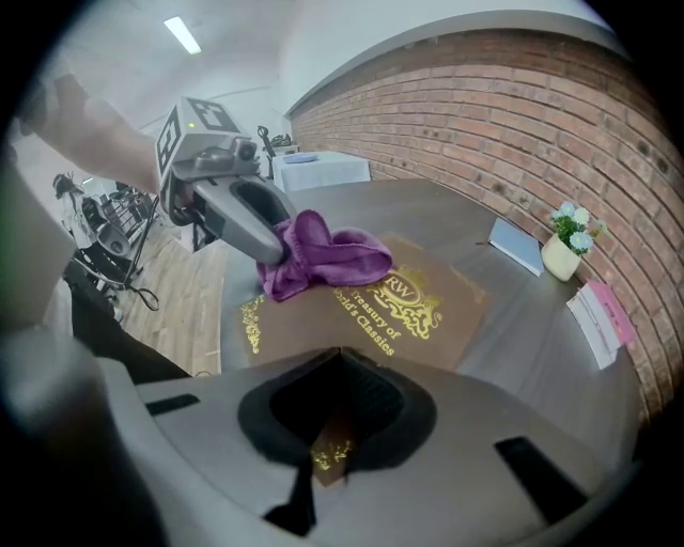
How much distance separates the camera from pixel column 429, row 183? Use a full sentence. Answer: The z-distance from the camera to pixel column 429, row 183 is 0.604 m.
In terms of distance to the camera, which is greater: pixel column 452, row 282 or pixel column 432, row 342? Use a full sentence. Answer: Of the two, pixel column 452, row 282 and pixel column 432, row 342, the farther is pixel column 452, row 282.
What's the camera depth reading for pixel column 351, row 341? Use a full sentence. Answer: Pixel column 351, row 341 appears at a camera distance of 0.115 m.
